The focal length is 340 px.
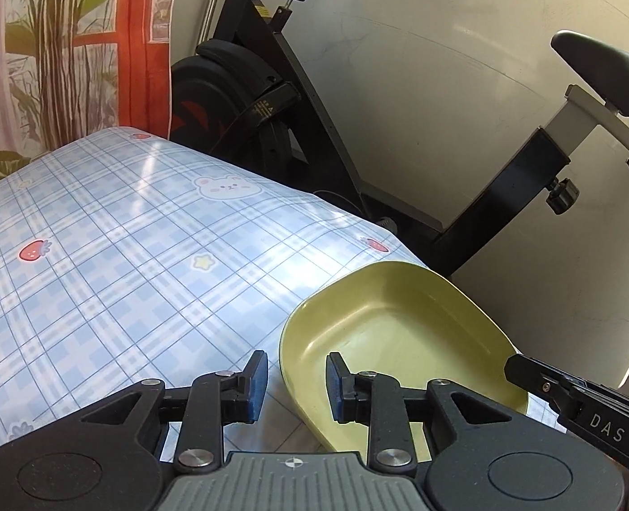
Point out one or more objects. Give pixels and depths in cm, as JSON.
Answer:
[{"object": "printed plant backdrop", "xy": [54, 65], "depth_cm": 33.1}, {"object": "table", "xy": [121, 267], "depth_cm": 20.7}, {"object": "olive-green oval plate", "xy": [399, 335], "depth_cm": 20.7}]

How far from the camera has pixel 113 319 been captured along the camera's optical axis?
177 mm

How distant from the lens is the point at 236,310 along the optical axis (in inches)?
8.10

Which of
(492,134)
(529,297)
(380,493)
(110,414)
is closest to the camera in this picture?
(380,493)

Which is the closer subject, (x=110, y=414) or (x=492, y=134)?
(x=110, y=414)

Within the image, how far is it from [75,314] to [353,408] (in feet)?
0.592

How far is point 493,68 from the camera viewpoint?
567mm

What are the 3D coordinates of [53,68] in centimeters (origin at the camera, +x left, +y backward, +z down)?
(38.8, -33.4, -29.8)

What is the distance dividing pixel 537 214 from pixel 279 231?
657 millimetres

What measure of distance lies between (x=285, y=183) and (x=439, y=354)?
1.660 feet

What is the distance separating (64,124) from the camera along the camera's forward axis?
1.348 ft

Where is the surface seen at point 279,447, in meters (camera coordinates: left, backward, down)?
(0.017, -0.149, 0.096)

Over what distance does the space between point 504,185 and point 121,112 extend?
2.069 ft

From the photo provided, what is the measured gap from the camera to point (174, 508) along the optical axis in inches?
1.57

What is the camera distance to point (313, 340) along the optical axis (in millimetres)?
182

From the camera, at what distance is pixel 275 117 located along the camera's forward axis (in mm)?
575

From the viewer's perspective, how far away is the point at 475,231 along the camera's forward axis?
1.563ft

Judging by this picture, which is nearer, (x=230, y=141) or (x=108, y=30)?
(x=108, y=30)
